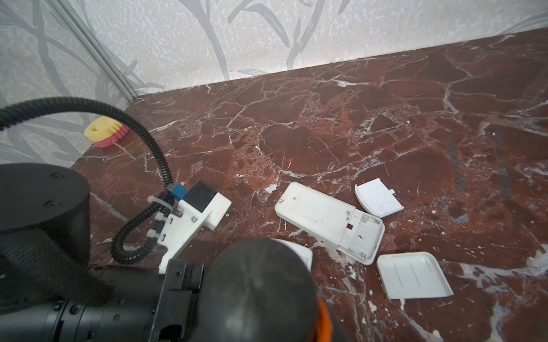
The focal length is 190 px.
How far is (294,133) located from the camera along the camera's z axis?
0.37 metres

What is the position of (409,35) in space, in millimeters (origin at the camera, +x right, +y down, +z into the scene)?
(345, -309, 464)

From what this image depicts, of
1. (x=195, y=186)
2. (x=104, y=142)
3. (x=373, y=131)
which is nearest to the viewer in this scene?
(x=195, y=186)

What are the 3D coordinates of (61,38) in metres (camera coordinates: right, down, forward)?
(-0.580, -0.355, 0.544)

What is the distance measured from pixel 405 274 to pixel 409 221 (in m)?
0.06

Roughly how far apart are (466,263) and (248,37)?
60.3cm

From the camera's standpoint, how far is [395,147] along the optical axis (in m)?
0.30

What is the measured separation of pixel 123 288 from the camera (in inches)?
5.67

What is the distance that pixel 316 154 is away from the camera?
32.7 cm

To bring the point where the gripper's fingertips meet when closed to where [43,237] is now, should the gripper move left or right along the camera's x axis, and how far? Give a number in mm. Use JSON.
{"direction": "left", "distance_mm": 111}

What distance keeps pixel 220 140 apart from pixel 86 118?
0.51 meters

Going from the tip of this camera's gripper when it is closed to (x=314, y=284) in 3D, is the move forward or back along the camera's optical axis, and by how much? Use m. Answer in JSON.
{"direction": "back", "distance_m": 0.027}

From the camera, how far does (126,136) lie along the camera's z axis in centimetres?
52.4

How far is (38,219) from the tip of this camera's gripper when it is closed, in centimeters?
11.5

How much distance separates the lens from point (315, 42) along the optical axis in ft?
1.67

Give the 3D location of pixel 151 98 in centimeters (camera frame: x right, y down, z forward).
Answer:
(-38.0, -22.9, 63.7)

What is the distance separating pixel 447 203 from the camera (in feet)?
0.77

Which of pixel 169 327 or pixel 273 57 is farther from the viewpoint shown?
pixel 273 57

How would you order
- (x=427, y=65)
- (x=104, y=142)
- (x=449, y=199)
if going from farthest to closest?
(x=104, y=142), (x=427, y=65), (x=449, y=199)

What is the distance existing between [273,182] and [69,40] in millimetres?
739

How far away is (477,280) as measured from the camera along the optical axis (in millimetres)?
186

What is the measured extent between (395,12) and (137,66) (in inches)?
29.63

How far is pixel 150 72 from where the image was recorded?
653 mm

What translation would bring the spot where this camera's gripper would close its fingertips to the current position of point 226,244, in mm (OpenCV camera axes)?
(-56, 43, 174)

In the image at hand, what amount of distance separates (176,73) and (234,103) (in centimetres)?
29.9

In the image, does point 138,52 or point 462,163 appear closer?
point 462,163
